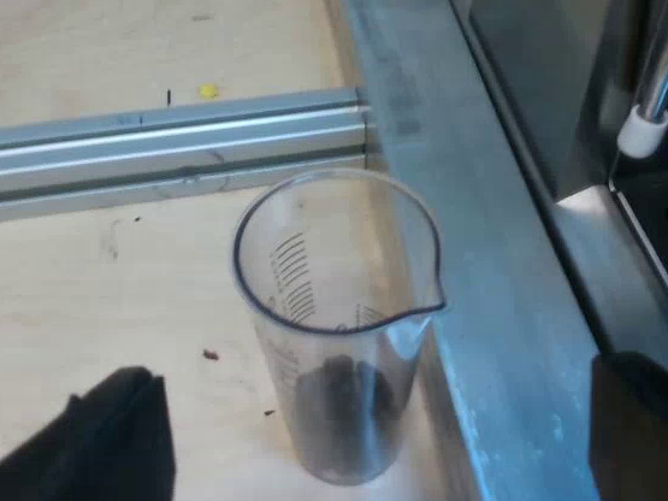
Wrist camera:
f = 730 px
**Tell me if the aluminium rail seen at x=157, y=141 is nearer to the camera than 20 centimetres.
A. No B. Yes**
A

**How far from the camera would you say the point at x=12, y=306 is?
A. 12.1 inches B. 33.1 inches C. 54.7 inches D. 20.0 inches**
A

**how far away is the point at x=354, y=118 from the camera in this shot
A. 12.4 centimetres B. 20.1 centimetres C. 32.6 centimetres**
C

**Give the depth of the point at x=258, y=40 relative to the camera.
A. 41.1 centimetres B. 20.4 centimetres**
A

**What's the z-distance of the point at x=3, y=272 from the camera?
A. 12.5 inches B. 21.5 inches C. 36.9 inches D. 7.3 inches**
A

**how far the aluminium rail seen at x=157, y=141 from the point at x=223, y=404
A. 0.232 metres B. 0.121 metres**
B

